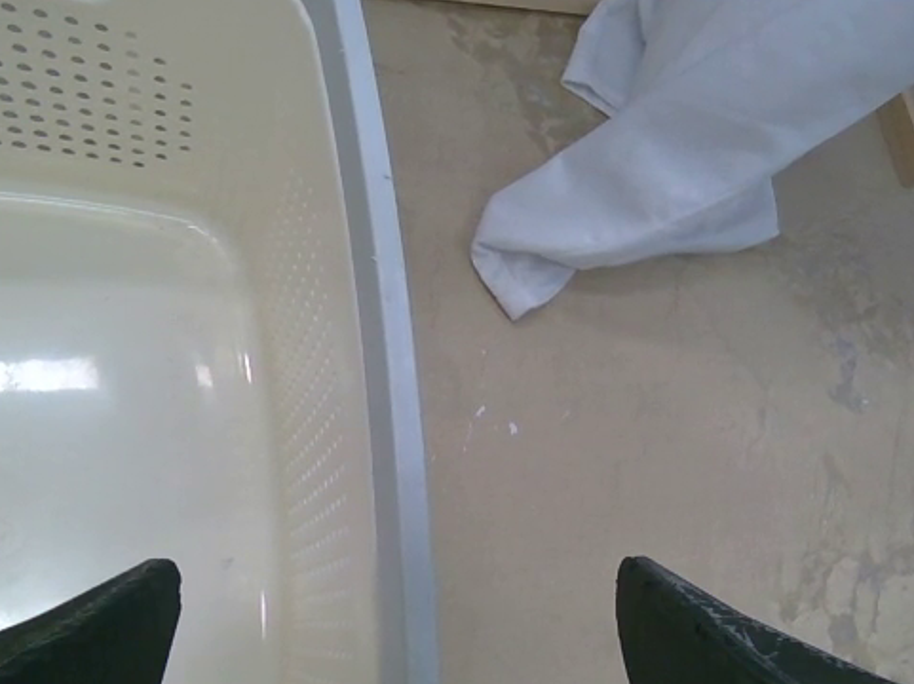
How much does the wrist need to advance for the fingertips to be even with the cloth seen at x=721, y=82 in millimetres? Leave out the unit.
273
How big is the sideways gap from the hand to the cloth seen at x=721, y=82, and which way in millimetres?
right 142
